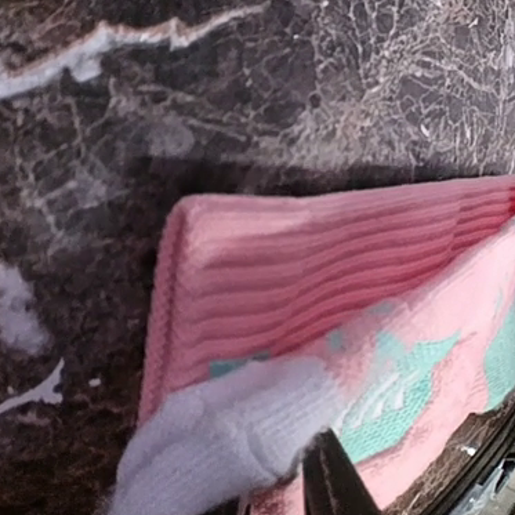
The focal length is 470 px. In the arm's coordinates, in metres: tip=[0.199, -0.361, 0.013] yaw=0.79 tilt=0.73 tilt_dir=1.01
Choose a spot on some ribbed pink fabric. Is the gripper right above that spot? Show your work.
Ribbed pink fabric: pixel (258, 275)
Going straight down, the gripper lands at: (234, 411)
Gap right in the image ≈ 0.004 m
Gap up in the image ≈ 0.035 m
Image right, in the arm's axes = (cos(yaw), sin(yaw)) = (cos(0.79), sin(0.79)) = (0.704, 0.710)
Image up, in the arm's axes = (-sin(yaw), cos(yaw)) = (-0.710, 0.704)
Move = gap right × image right + gap up × image up = 0.004 × (0.704, 0.710) + 0.035 × (-0.710, 0.704) = (-0.022, 0.027) m
Goal = tip + move = (0.199, -0.361) + (-0.022, 0.027) = (0.177, -0.334) m
Length of the move = √((-0.022)² + 0.027²) = 0.035 m
Lined up (within 0.02 m)? 0.035 ≥ 0.02, so no
